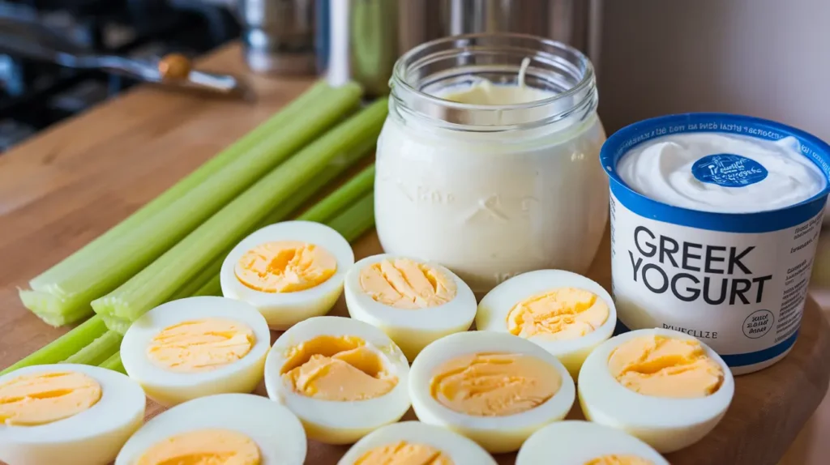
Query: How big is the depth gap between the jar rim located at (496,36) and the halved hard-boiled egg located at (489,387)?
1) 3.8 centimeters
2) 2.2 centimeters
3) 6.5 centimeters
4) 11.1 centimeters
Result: 4) 11.1 centimeters
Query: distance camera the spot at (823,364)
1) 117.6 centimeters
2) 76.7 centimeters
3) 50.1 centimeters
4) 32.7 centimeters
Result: 3) 50.1 centimeters
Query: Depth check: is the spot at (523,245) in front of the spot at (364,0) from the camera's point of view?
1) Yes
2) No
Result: 1) Yes
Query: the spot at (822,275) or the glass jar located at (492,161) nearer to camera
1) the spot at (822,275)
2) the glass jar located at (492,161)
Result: 2) the glass jar located at (492,161)
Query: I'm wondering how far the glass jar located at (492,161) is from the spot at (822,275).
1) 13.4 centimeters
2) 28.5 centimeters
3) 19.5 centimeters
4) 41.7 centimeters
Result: 3) 19.5 centimeters
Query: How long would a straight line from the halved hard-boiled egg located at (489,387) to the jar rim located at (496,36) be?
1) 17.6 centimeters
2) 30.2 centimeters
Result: 1) 17.6 centimeters
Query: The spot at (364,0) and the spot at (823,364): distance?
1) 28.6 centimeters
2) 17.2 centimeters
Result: 1) 28.6 centimeters
